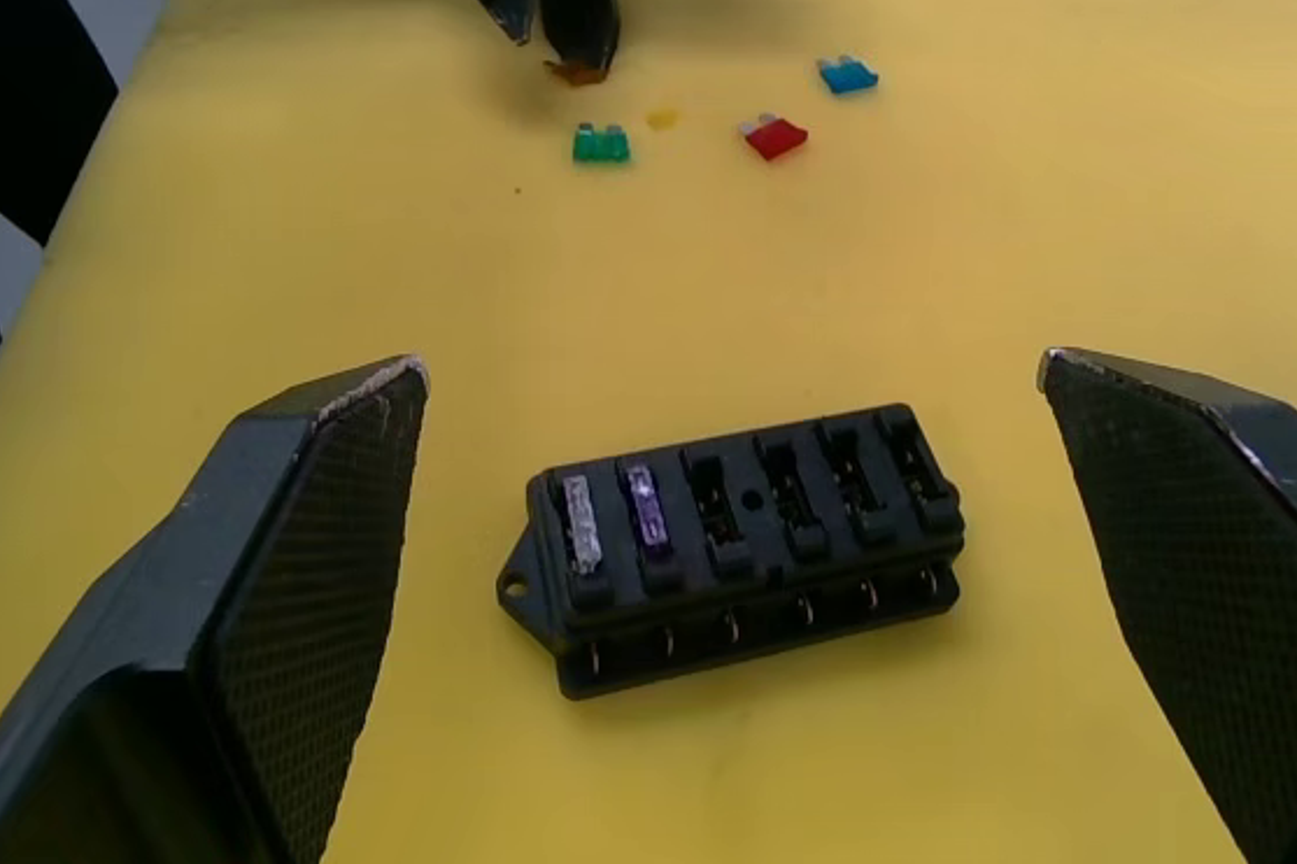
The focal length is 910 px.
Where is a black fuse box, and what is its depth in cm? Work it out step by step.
Pixel: (667, 562)
Opposite edges: (502, 598), (955, 490)
Span in the image = √((955 − 502)² + (598 − 490)²) = 466 px
True span ≈ 10.6 cm
Distance from the camera = focal length × true span ÷ span in the image = 910 × 10.6 ÷ 466 = 20.7 cm
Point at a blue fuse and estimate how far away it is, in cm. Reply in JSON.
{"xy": [848, 75], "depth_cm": 34.3}
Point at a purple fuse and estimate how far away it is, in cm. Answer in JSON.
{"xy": [641, 483], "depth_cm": 20.7}
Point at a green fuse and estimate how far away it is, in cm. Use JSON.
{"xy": [594, 145], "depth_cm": 30.8}
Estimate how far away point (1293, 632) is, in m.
0.064
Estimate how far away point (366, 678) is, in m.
0.082
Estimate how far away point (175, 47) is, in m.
0.338
